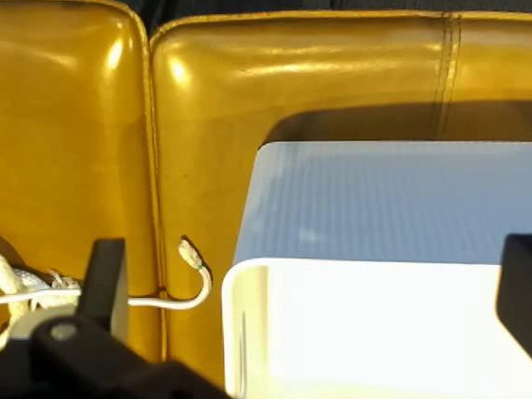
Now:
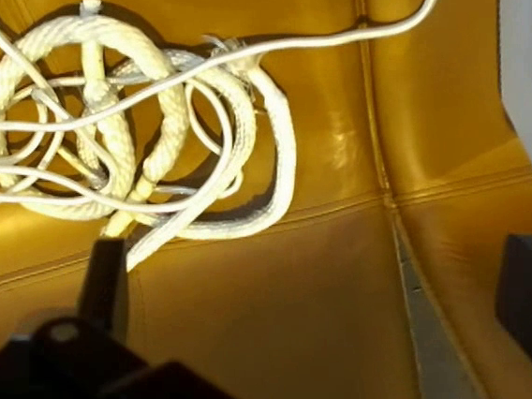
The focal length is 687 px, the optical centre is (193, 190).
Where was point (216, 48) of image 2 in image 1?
[56, 281]
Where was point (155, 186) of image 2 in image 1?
hidden
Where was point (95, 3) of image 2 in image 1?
out of view
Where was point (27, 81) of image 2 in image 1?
out of view
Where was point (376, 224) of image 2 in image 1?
out of view
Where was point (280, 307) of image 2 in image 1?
out of view
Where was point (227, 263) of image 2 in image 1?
out of view
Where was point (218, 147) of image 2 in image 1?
hidden
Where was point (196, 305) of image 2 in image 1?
out of view
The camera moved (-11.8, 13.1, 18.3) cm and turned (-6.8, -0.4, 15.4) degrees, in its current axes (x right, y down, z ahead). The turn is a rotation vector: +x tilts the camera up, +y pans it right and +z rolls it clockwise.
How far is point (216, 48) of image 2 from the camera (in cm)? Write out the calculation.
Match in image 1: (56, 281)
Lens distortion: small
Corrected for the turn = (56, 281) rotated by (6.8, 0.4, -15.4) degrees = (80, 232)
Parallax in y = 232 - 48 = 184 px
Pixels from centre = 232 - 190 = 42 px
Depth = (focal length * move down - pixels from centre * move ahead) / parallax = (687 * 13.1 - 42 * 18.3) / 184 = (8999.7 - 768.6) / 184 = 8231.1 / 184 = 44.7 cm
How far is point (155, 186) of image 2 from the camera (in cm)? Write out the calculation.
Match in image 1: hidden, so can't triangulate
Depth by eye ≈ 51.9 cm
